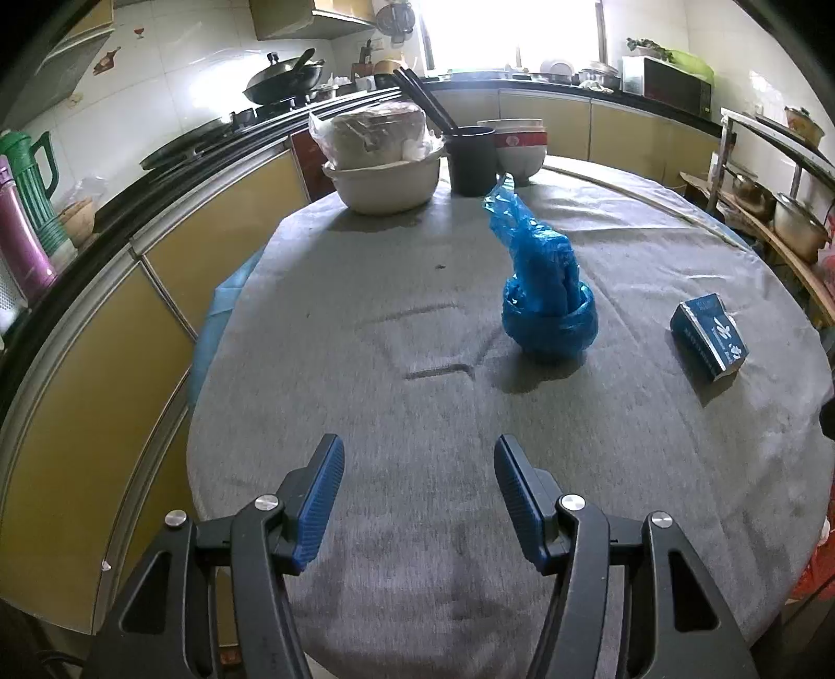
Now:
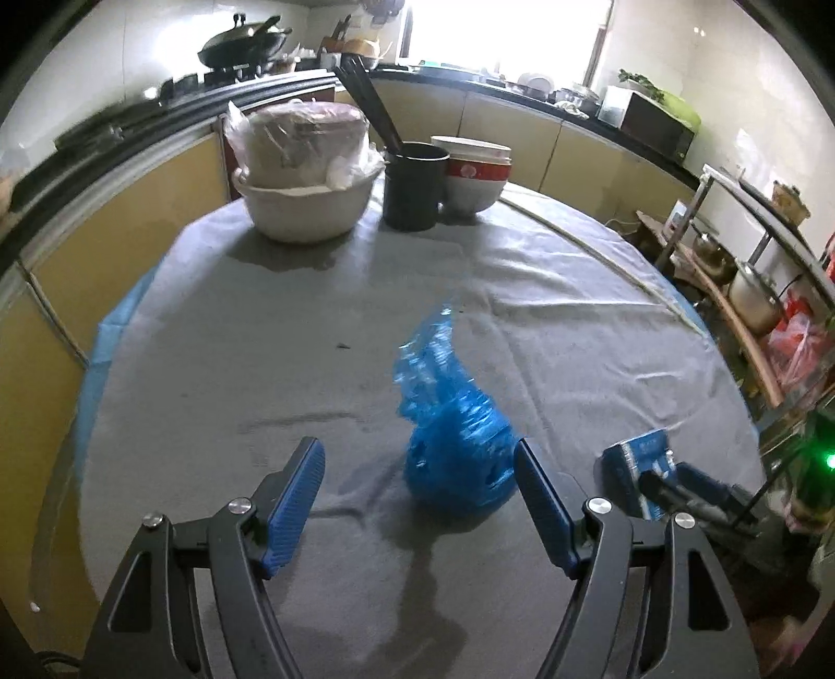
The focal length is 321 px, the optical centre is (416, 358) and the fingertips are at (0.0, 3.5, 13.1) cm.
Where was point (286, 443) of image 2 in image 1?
[398, 331]
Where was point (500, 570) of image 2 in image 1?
[597, 410]
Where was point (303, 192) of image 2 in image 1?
[388, 166]
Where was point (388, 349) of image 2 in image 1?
[473, 265]
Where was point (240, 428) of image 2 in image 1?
[356, 326]
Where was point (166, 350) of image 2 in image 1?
[286, 291]
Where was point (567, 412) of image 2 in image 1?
[630, 296]
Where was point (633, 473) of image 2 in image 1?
[698, 329]
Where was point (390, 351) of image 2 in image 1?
[475, 265]
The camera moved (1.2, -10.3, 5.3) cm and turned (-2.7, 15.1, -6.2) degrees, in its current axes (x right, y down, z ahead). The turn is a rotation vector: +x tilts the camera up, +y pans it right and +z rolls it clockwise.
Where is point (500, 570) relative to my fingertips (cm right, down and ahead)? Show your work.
Same point in image 1: (597, 410)
Lens distortion: too large to triangulate
Depth ≈ 17.4 cm
Right of the camera ≈ 5.6 cm
Down from the camera ≈ 14.0 cm
Offset = (right, down, depth) - fingertips = (5.6, 14.0, 17.4) - (0.0, 3.5, 13.1) = (5.6, 10.5, 4.3) cm
Between the fingers? no
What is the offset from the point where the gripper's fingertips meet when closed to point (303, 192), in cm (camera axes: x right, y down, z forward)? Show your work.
Same point in image 1: (388, 166)
Lens distortion: too large to triangulate
Depth ≈ 26.7 cm
Right of the camera ≈ -10.9 cm
Down from the camera ≈ -16.0 cm
Offset = (right, down, depth) - fingertips = (-10.9, -16.0, 26.7) - (0.0, 3.5, 13.1) = (-10.9, -19.5, 13.6) cm
Between the fingers? no
